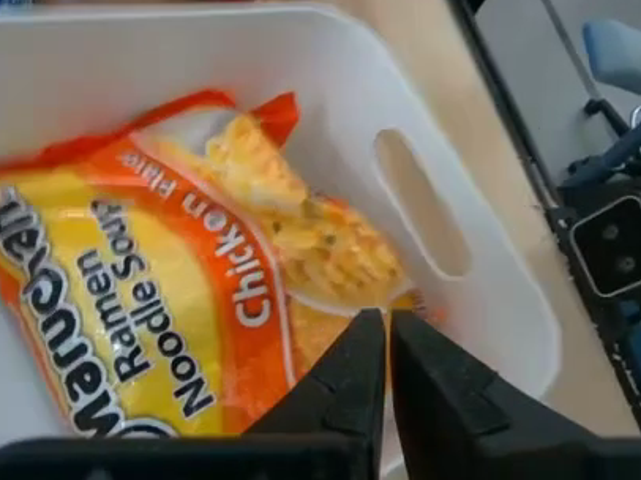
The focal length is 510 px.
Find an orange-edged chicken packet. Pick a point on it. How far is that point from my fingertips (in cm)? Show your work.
Where the fingertips would meet: at (388, 331), depth ≈ 11.0 cm
Orange-edged chicken packet: at (187, 275), depth ≈ 13.9 cm
Ahead = object depth - fingertip depth = 13.9 - 11.0 = 2.9 cm
Right of the fingertips ≈ -5.2 cm
Down from the fingertips ≈ -1.0 cm
Total distance = sqrt(ahead^2 + right^2 + down^2) = sqrt(2.9^2 + (-5.2)^2 + (-1.0)^2) = 6.0 cm
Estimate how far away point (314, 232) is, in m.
0.15
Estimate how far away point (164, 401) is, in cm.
12.9
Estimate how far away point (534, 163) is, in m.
0.32
